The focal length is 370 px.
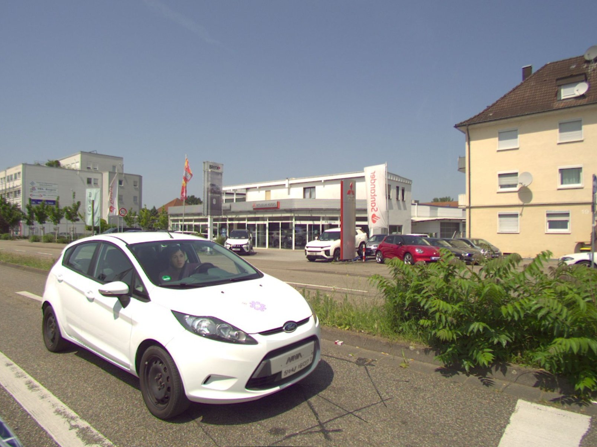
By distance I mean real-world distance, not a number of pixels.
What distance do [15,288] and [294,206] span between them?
945 inches

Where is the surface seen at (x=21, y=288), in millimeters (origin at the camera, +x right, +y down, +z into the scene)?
(-7278, 1667, 9332)

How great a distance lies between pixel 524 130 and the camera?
26.1 metres

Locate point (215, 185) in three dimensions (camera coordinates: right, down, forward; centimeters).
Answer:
(-600, -265, 2649)

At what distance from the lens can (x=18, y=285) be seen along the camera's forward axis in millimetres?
9734

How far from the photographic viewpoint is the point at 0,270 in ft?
44.4

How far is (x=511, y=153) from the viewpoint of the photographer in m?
26.6

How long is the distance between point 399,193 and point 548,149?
13469mm

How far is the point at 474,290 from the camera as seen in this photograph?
1098 cm

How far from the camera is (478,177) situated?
2786 cm

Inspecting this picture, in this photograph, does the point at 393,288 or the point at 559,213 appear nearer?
the point at 393,288

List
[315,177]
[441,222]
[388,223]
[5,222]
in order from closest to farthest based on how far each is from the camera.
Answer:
1. [388,223]
2. [315,177]
3. [441,222]
4. [5,222]

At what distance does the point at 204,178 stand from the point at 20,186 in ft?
211

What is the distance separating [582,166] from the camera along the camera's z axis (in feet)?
79.4

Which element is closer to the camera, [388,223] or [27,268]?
[27,268]

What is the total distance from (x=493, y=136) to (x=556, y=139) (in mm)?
3630

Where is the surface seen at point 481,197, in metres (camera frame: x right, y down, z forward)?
(13.10, -1.82, 27.67)

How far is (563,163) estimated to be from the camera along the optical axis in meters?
24.8

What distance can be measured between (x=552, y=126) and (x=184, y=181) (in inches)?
984

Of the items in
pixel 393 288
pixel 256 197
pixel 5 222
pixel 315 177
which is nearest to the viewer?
pixel 393 288

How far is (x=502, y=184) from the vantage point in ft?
88.5

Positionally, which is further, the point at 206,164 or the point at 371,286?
the point at 206,164

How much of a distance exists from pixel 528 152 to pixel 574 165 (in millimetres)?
2671
